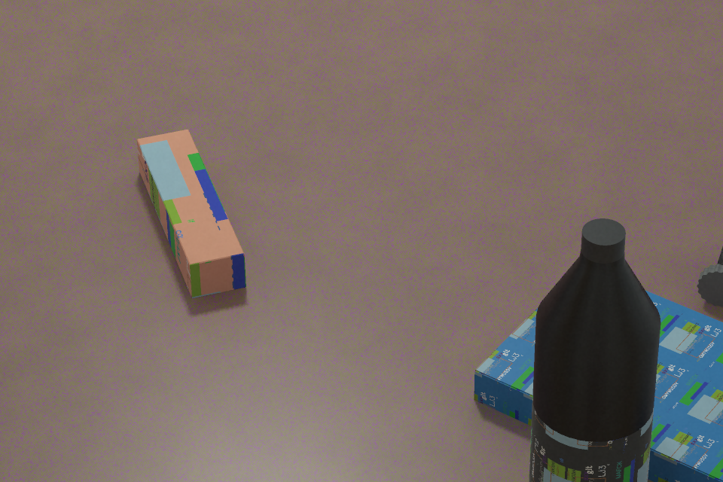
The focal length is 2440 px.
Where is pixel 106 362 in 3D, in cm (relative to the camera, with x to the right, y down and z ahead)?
(-21.4, 10.2, 205.1)

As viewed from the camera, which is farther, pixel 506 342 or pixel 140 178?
pixel 140 178

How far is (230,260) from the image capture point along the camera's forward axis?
2.103 meters

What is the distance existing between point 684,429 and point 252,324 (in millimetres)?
390

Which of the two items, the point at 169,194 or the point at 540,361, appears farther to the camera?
the point at 169,194

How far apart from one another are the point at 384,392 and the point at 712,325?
279 millimetres

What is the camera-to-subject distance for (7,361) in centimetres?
205.3

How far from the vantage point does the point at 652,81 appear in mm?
2366

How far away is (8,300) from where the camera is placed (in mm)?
2117

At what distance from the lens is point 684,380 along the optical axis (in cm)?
197.6

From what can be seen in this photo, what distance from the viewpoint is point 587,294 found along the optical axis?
1688 millimetres

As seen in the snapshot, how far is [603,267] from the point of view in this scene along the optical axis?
1680 mm

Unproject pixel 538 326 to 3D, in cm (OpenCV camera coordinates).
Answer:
(12.5, 6.0, 172.2)

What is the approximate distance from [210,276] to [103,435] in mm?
196

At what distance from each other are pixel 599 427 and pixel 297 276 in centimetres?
47.4

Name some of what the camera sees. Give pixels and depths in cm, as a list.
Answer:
- bottle (595,368): 169.9 cm

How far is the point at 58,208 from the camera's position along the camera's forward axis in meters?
2.219

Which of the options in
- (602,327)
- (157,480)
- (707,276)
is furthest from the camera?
(707,276)
